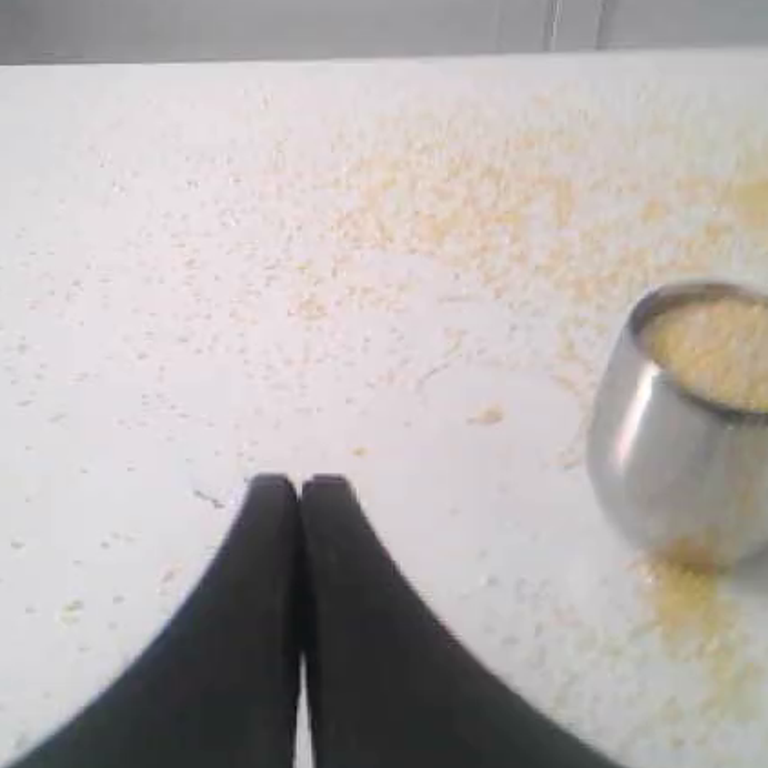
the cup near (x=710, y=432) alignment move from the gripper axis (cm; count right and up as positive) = (12.9, -6.4)
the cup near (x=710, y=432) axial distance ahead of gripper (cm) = 14.6
